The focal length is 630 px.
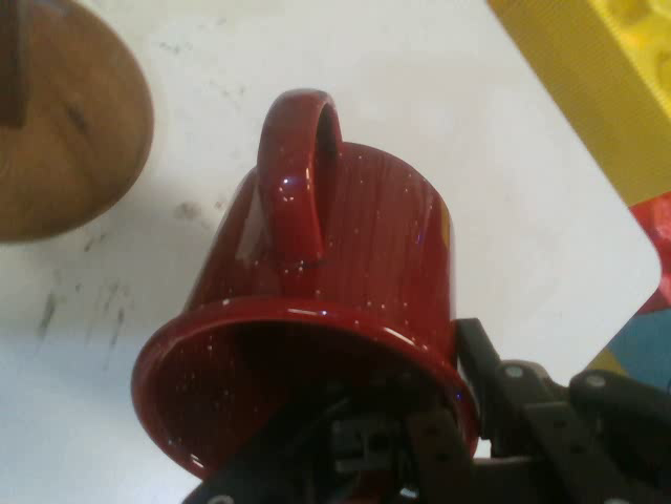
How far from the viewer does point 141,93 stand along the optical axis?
1.215ft

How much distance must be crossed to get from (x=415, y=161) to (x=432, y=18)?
0.13 metres

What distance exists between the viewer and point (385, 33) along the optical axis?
471 mm

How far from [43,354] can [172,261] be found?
80mm

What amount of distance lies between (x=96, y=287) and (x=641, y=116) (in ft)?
2.27

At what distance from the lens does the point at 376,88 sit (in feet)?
1.49

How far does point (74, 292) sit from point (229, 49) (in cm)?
18.3

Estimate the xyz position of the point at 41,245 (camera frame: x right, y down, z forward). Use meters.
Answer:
(-0.152, -0.003, 0.331)

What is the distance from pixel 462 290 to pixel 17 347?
0.901ft

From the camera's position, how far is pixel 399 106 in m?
0.46

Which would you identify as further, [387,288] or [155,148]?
[155,148]

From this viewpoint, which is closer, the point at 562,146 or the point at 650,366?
the point at 562,146

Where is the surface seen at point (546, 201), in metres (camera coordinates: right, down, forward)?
(0.164, -0.039, 0.497)

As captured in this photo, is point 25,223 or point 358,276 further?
point 25,223

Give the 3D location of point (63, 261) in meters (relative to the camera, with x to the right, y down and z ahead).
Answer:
(-0.142, 0.006, 0.333)

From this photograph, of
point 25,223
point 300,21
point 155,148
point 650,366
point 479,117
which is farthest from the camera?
point 650,366

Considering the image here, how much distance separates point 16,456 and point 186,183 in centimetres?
16.7

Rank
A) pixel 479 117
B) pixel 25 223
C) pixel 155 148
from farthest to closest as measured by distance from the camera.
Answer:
pixel 479 117 > pixel 155 148 > pixel 25 223

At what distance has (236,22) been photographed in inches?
16.51

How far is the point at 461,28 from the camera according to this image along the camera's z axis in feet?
1.66

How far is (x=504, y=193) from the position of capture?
0.48m

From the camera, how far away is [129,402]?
329mm

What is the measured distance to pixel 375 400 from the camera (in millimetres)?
141
